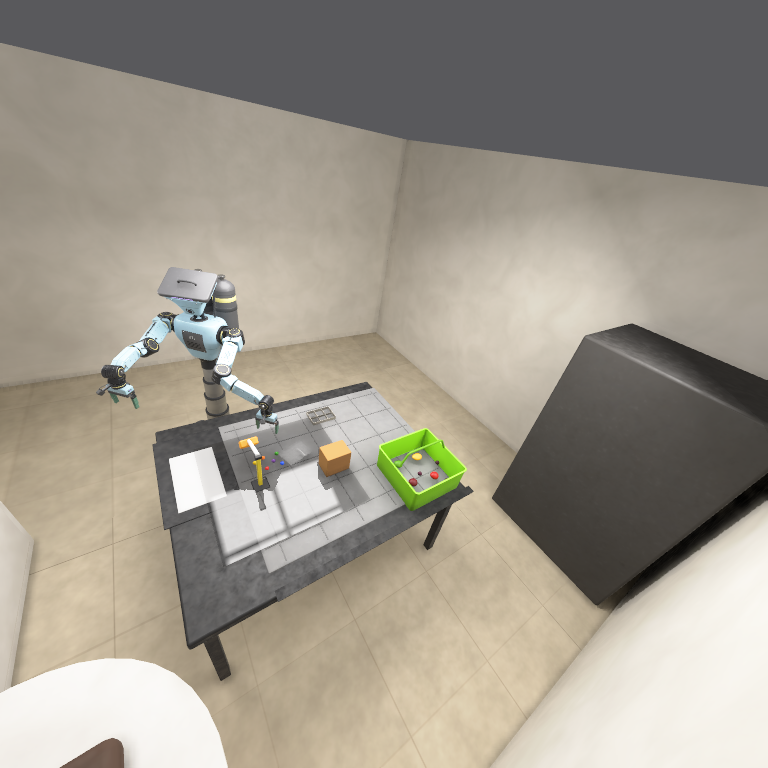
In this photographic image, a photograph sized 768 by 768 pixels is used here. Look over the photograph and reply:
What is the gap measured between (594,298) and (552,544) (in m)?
1.986

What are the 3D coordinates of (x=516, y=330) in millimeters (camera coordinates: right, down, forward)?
(1328, -536, 3252)

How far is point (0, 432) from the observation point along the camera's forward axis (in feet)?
8.988

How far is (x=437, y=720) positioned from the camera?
174.3 cm

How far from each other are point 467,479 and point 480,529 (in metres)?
0.513

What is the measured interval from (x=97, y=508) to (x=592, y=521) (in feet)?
11.566

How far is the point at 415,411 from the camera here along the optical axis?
152.22 inches

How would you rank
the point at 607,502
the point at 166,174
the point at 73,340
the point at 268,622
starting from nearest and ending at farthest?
the point at 268,622 < the point at 607,502 < the point at 166,174 < the point at 73,340

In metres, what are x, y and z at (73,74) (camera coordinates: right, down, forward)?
(-2.266, -2.259, 2.368)

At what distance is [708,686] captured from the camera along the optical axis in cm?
76.1

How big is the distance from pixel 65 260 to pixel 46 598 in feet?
8.849

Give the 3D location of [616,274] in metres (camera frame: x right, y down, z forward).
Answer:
(1.761, -0.829, 2.458)

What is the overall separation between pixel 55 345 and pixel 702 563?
5.185 metres

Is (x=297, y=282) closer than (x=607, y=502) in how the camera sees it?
No

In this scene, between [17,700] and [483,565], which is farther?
[483,565]

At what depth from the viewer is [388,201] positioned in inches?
167.31

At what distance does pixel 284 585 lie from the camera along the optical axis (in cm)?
148.8

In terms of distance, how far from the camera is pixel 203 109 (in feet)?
9.304

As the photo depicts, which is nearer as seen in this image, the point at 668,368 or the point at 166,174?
the point at 668,368

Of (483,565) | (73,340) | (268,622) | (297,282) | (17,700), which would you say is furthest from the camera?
(297,282)

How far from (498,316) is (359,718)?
10.713ft

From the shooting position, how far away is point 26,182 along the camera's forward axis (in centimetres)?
252.6

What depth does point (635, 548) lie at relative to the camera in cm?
204.6
